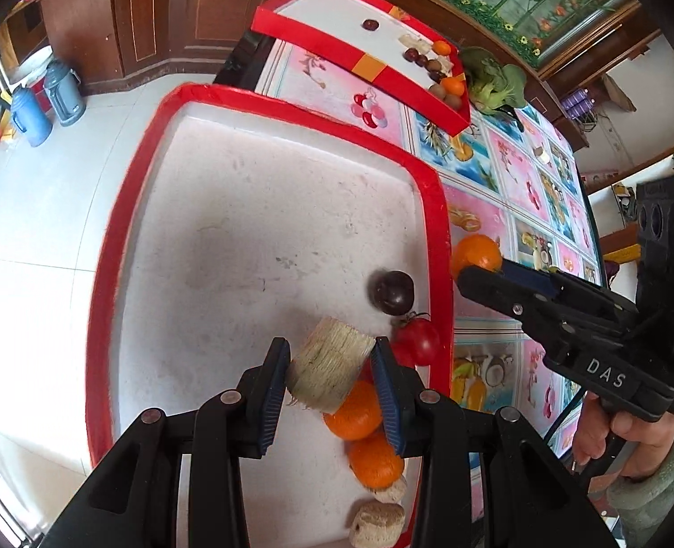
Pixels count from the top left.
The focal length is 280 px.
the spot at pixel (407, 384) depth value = 85 millimetres
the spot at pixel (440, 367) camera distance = 172 millimetres
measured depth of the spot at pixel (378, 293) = 165 millimetres
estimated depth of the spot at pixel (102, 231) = 712 millimetres
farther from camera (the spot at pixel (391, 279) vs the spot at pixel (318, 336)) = the spot at pixel (391, 279)
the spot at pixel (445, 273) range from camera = 186 millimetres
